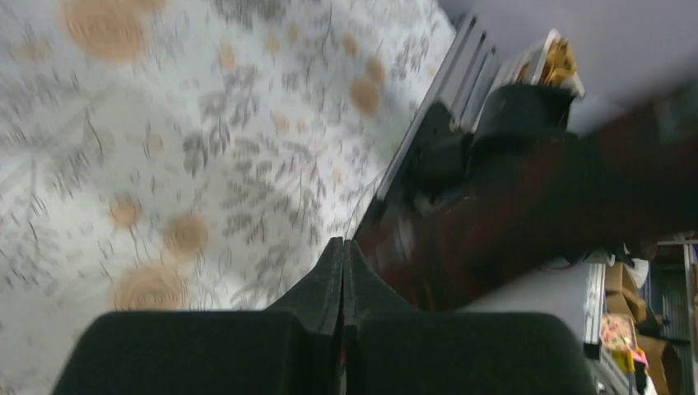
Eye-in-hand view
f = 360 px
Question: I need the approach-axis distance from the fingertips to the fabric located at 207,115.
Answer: around 130 millimeters

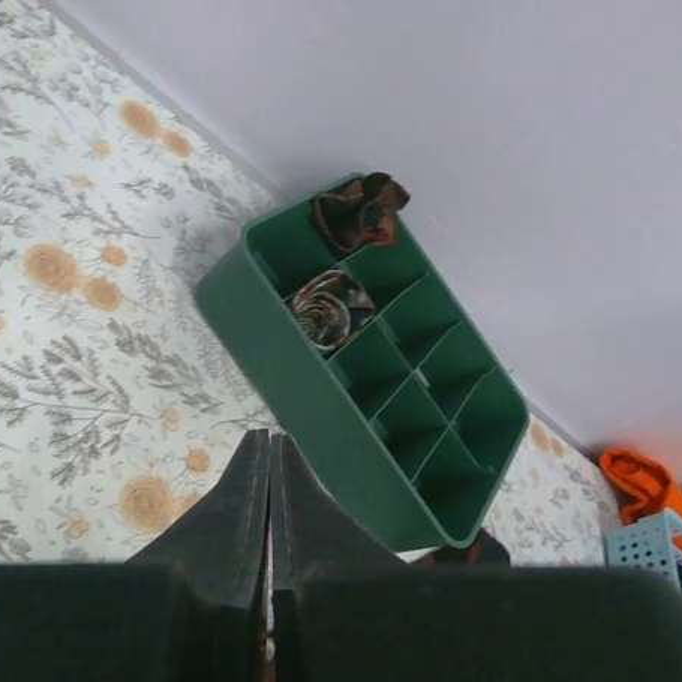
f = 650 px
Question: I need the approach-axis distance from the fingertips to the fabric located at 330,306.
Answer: around 318 millimeters

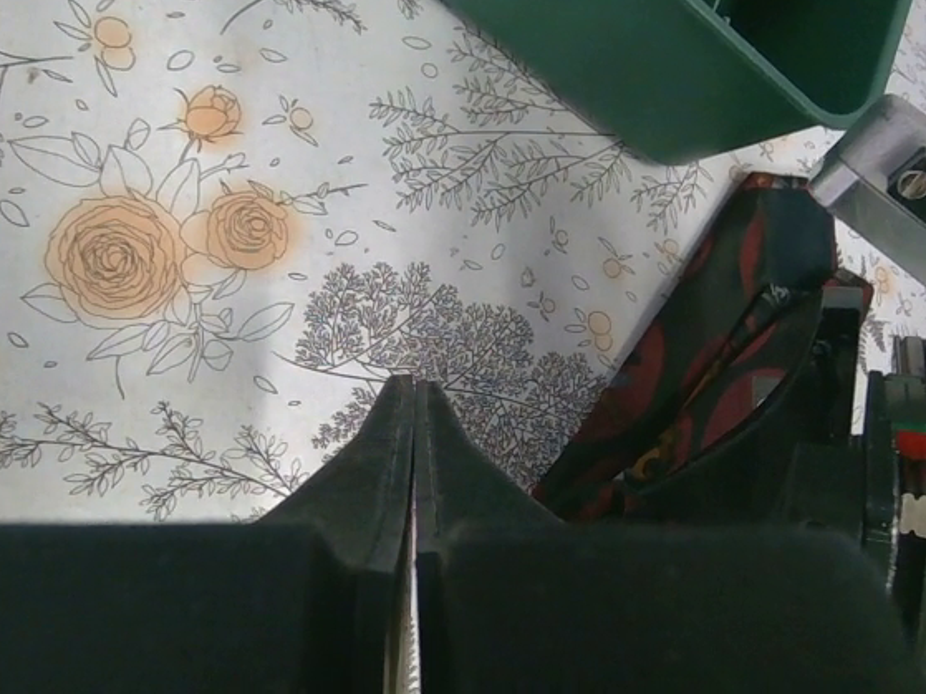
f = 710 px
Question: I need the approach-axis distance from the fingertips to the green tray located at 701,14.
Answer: around 120 millimeters

